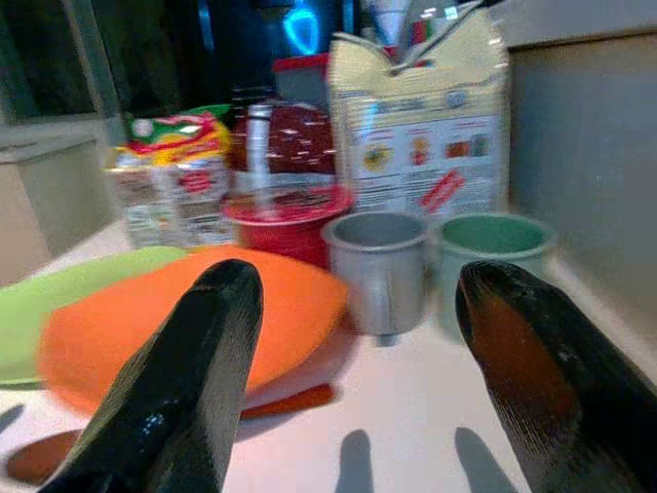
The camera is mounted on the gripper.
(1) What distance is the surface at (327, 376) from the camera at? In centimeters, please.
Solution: 28.9
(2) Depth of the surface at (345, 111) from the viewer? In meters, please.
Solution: 0.365
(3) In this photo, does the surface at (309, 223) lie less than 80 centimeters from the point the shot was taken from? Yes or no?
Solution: Yes.
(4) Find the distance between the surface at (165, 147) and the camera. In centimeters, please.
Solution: 50.9
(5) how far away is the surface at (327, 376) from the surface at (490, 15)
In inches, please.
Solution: 13.0
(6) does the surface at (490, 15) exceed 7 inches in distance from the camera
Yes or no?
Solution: Yes.
